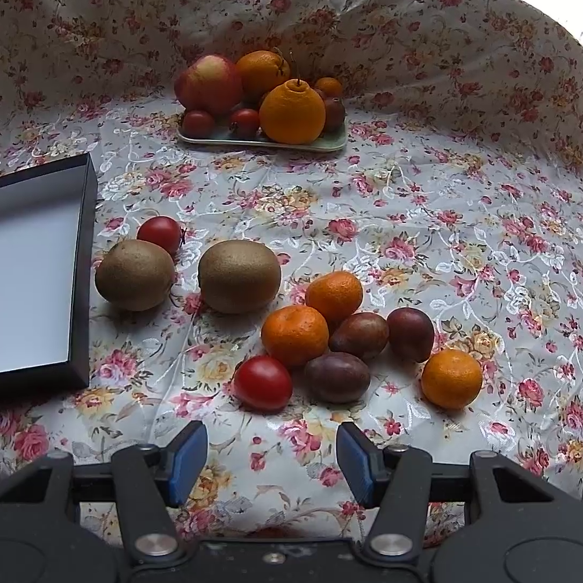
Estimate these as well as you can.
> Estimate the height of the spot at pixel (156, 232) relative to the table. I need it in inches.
around 1.0 in
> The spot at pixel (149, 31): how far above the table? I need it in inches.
around 3.3 in
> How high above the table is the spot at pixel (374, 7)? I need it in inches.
around 5.2 in
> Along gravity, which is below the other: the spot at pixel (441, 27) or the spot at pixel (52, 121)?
the spot at pixel (52, 121)
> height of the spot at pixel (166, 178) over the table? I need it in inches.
around 0.0 in
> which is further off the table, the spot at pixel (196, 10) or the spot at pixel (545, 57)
the spot at pixel (545, 57)
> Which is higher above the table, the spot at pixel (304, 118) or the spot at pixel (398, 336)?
the spot at pixel (304, 118)
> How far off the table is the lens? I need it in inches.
around 9.6 in
